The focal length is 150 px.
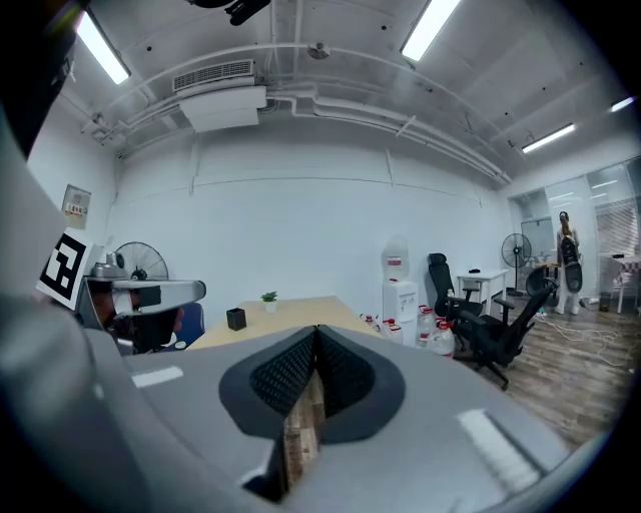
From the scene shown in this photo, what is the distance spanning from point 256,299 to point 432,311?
6.711ft

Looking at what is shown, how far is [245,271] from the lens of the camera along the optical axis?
1.597m

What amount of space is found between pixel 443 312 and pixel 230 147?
11.959 feet

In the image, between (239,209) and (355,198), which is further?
(355,198)

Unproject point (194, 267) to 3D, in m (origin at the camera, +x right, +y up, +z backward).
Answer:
(-1.436, -0.173, -1.514)

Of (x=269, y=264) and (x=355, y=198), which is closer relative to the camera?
(x=269, y=264)

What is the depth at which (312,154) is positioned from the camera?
5.873 feet

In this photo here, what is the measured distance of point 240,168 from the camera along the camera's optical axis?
1658mm

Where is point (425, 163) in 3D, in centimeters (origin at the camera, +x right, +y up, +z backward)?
(185.3, 151.1, -204.6)

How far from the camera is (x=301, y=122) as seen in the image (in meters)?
1.808

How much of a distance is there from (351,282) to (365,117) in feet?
6.574

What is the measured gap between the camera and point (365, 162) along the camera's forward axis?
187.9 cm

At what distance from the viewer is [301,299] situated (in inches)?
63.74

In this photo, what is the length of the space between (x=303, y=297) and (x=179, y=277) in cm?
155.1

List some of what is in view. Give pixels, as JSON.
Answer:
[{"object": "person", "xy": [566, 230]}]

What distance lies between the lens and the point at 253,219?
1.644 m

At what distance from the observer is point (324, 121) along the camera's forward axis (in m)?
1.854

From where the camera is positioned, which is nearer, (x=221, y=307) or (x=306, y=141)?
(x=221, y=307)
